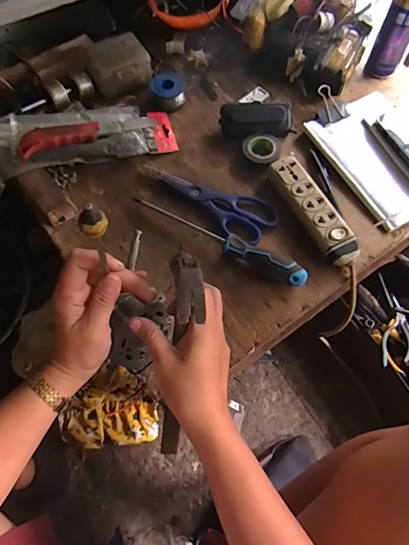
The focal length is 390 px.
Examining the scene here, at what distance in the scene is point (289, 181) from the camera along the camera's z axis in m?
0.542

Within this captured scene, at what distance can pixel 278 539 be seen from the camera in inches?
11.37

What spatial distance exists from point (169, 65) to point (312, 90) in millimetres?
255

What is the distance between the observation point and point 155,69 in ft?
2.187

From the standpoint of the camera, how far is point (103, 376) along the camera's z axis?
71.1 cm

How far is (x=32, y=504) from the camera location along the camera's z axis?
2.138ft

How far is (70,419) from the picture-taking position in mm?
742

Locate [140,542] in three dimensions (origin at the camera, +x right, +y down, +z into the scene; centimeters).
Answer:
(-11.1, 46.7, 67.3)

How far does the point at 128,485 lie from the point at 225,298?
445 millimetres

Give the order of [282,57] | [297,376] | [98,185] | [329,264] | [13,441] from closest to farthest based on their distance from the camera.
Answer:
[13,441]
[329,264]
[98,185]
[282,57]
[297,376]

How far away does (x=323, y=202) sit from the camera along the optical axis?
0.529m

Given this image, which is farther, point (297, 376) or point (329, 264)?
point (297, 376)

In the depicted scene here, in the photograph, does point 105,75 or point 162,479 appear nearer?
point 105,75

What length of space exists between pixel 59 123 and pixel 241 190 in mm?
281

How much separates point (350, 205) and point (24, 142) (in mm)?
468

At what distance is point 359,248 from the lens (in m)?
0.505

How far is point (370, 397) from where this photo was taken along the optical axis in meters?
0.732

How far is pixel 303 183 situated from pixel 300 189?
0.039 feet

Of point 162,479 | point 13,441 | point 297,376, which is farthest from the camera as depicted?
point 297,376

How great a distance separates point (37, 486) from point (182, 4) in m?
0.855

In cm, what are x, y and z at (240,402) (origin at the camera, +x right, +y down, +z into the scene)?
(7.0, 25.5, 75.9)

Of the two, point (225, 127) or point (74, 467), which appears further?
point (74, 467)

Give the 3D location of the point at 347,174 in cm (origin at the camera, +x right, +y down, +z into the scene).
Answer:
(20.9, -14.3, 57.0)
